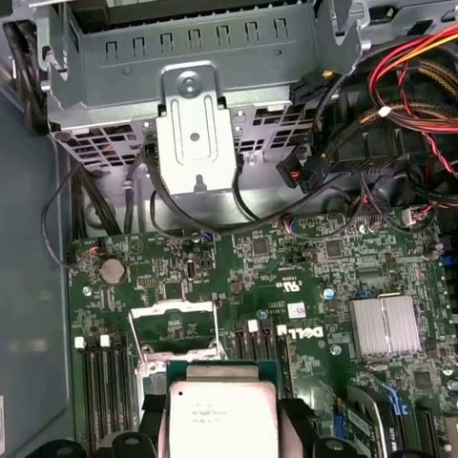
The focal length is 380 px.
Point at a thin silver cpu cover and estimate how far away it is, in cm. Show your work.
Position in the image: (216, 415)
Opposite edges: (170, 419), (277, 419)
Span in the image = 277 - 170 = 107 px
Actual span ~ 3.8 cm
Distance from the camera = focal length * actual span / span in the image = 380 * 3.8 / 107 = 13.5 cm
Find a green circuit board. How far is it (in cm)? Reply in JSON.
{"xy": [275, 283], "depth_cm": 30.5}
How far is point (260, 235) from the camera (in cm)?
31.2
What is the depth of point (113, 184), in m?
0.35
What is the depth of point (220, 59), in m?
0.25
